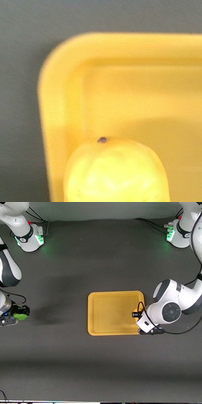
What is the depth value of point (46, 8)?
It's 196 millimeters away.
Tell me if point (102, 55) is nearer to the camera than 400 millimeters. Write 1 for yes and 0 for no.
1
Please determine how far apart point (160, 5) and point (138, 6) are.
Looks like 15 millimeters.
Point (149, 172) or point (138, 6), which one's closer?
Point (149, 172) is closer to the camera.
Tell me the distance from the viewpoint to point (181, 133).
Looks like 218 millimeters.
